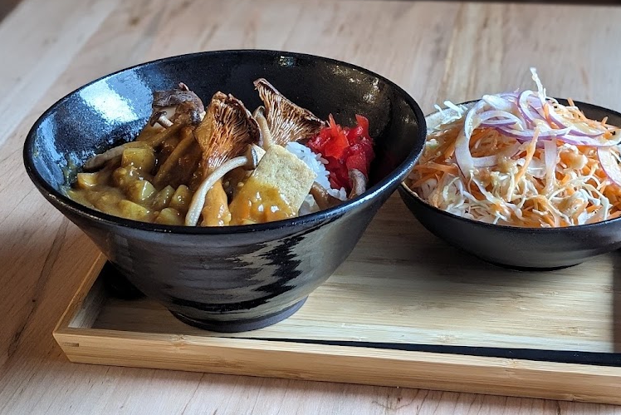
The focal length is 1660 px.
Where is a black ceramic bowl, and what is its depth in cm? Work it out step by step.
Pixel: (227, 254)
Endpoints: (45, 194), (409, 170)
Span in the image = √((409 - 45)² + (194 - 170)²) = 365 px
Physical span ≈ 18.4 cm
Distance = focal length · physical span / span in the image = 1660 · 18.4 / 365 = 83.7 cm
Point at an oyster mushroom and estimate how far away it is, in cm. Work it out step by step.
Pixel: (221, 148)
Endpoints: (196, 224), (237, 98)
Span in the image = √((237 - 196)² + (224 - 98)²) = 133 px
Physical span ≈ 6.8 cm
Distance = focal length · physical span / span in the image = 1660 · 6.8 / 133 = 84.9 cm
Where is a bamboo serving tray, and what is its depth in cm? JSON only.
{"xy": [408, 324], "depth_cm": 85.5}
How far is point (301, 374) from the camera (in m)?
0.835
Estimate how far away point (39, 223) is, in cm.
96.9
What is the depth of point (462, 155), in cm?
91.6
